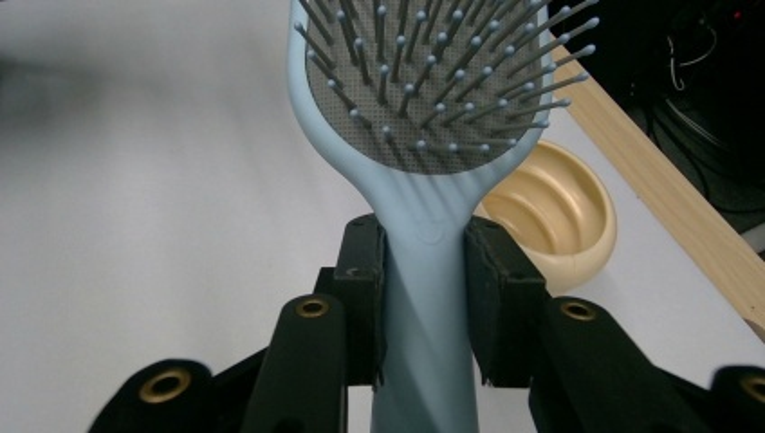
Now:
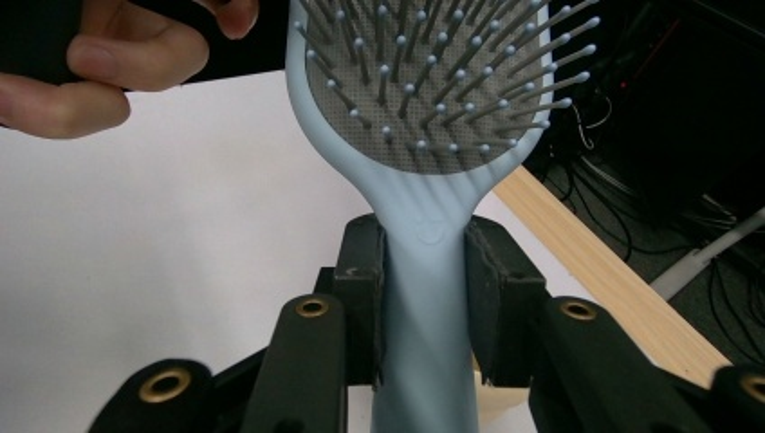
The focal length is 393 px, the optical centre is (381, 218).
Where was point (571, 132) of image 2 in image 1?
[659, 69]
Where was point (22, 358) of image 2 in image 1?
[119, 209]
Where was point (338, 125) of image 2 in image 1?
moved
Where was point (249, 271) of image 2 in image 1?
[311, 158]
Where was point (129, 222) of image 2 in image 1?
[203, 105]
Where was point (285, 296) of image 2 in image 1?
[344, 184]
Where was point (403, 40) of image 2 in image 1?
moved
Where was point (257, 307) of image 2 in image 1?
[317, 191]
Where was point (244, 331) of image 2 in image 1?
[304, 210]
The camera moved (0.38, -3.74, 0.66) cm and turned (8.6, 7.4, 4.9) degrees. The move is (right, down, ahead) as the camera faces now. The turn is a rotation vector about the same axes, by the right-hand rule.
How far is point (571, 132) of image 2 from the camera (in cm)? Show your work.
In image 1: (659, 69)
Lens distortion: small
Without the rotation = (659, 69) rotated by (-8.6, -7.4, -4.9) degrees = (569, 123)
Disparity in y = 123 − 132 = -9 px, too small to triangulate
Depth ≈ 148.7 cm
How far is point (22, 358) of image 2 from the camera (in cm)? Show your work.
In image 1: (119, 209)
Lens distortion: small
Without the rotation = (119, 209) rotated by (-8.6, -7.4, -4.9) degrees = (37, 298)
Disparity in y = 298 − 358 = -60 px
Pixels from centre = 298 − 218 = 80 px
Depth = (focal length × move down − pixels from centre × move ahead) ÷ disparity = (393 × (-3.74) − 80 × 0.66) ÷ (-60) = (-1469.82 − 52.8) ÷ (-60) = -1522.62 ÷ (-60) = 25.4 cm
